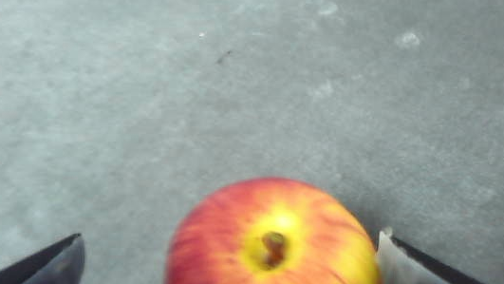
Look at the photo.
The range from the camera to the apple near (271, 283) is 11.8 centimetres.
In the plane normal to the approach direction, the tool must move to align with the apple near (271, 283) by 1.0 centimetres to the right and 0.1 centimetres down.
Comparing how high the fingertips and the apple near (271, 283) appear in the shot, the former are higher.
